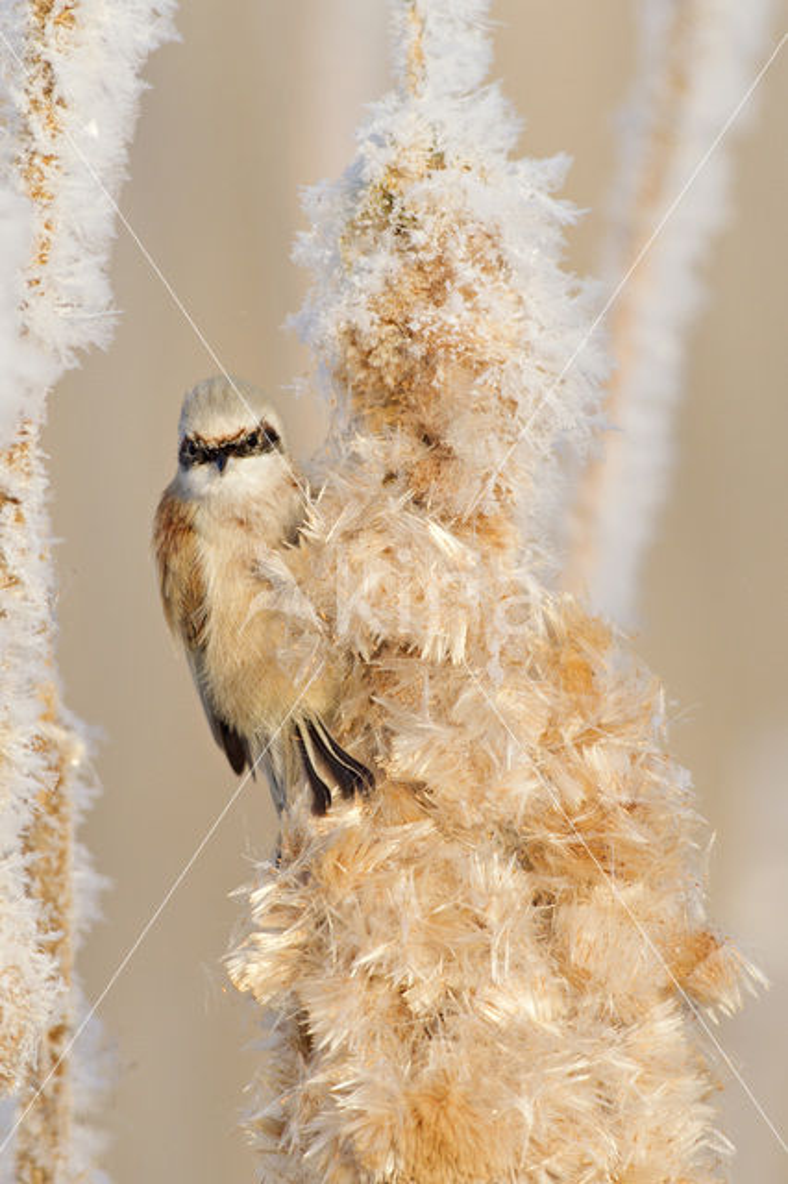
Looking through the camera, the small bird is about 34 cm away.
